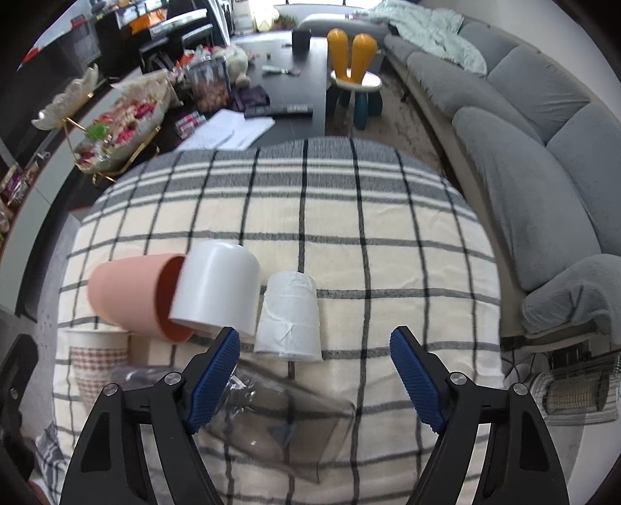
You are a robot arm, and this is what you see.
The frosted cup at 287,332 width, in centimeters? Around 4.3cm, I'd say.
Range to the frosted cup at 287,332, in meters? Roughly 0.158m.
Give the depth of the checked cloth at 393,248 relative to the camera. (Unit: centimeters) I'd estimate 23.4cm.
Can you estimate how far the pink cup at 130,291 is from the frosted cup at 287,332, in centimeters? Close to 12.4cm.
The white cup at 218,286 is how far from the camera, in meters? Maybe 0.152m.
